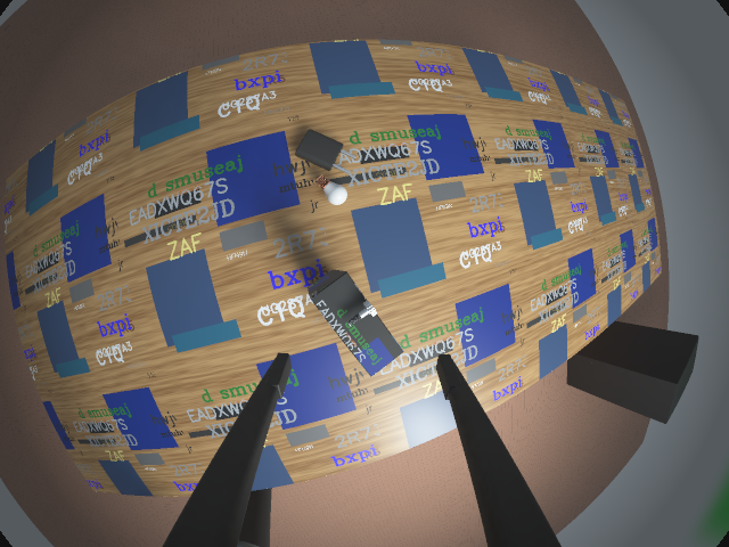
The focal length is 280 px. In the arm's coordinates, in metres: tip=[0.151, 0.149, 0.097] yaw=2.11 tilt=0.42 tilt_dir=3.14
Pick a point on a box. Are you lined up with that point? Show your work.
Box: pixel (362, 332)
Spot straight below the gripper: (346, 336)
Gap right in the image ≈ 0.012 m
Gap up in the image ≈ 0.002 m
Image right, in the arm's axes = (cos(yaw), sin(yaw)) = (cos(2.11), sin(2.11)) = (-0.513, 0.858)
Image up, in the arm's axes = (-sin(yaw), cos(yaw)) = (-0.858, -0.513)
Move = gap right × image right + gap up × image up = 0.012 × (-0.513, 0.858) + 0.002 × (-0.858, -0.513) = (-0.008, 0.009) m
Goal = tip + move = (0.151, 0.149) + (-0.008, 0.009) = (0.143, 0.158) m
Distance to move = √((-0.008)² + 0.009²) = 0.012 m
Lined up (within 0.02 m)? 0.012 < 0.02, so yes
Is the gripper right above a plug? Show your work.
Plug: pixel (321, 150)
Spot straight below the gripper: (346, 336)
Gap right in the image ≈ -0.015 m
Gap up in the image ≈ 0.169 m
Image right, in the arm's axes = (cos(yaw), sin(yaw)) = (cos(2.11), sin(2.11)) = (-0.513, 0.858)
Image up, in the arm's axes = (-sin(yaw), cos(yaw)) = (-0.858, -0.513)
Move = gap right × image right + gap up × image up = -0.015 × (-0.513, 0.858) + 0.169 × (-0.858, -0.513) = (-0.137, -0.100) m
Goal = tip + move = (0.151, 0.149) + (-0.137, -0.100) = (0.014, 0.049) m
Distance to move = √((-0.137)² + (-0.100)²) = 0.170 m
Lined up (within 0.02 m)? 0.170 ≥ 0.02, so no
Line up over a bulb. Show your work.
Bulb: pixel (332, 190)
Spot straight below the gripper: (346, 336)
Gap right in the image ≈ -0.004 m
Gap up in the image ≈ 0.124 m
Image right, in the arm's axes = (cos(yaw), sin(yaw)) = (cos(2.11), sin(2.11)) = (-0.513, 0.858)
Image up, in the arm's axes = (-sin(yaw), cos(yaw)) = (-0.858, -0.513)
Move = gap right × image right + gap up × image up = -0.004 × (-0.513, 0.858) + 0.124 × (-0.858, -0.513) = (-0.104, -0.067) m
Goal = tip + move = (0.151, 0.149) + (-0.104, -0.067) = (0.047, 0.082) m
Distance to move = √((-0.104)² + (-0.067)²) = 0.124 m
Lined up already (within 0.02 m)? 0.124 ≥ 0.02, so no
